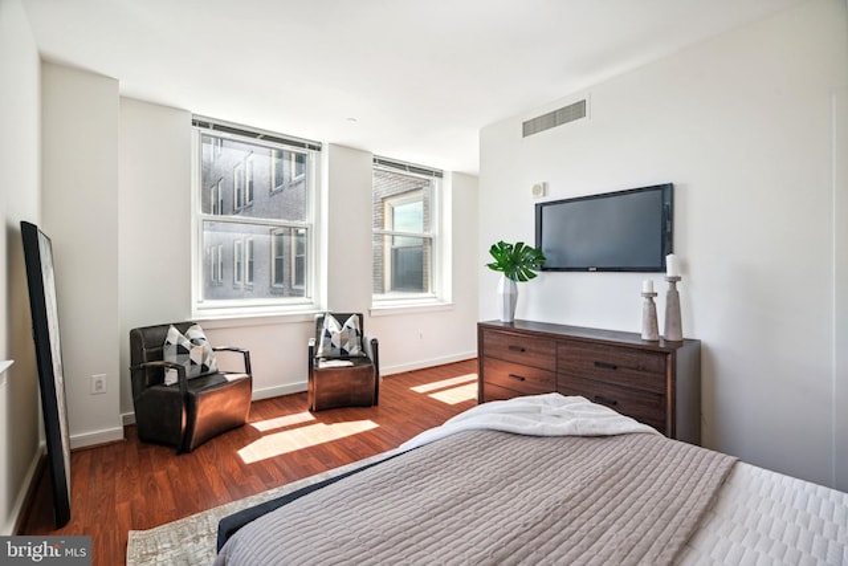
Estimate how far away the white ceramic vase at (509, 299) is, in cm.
324.8
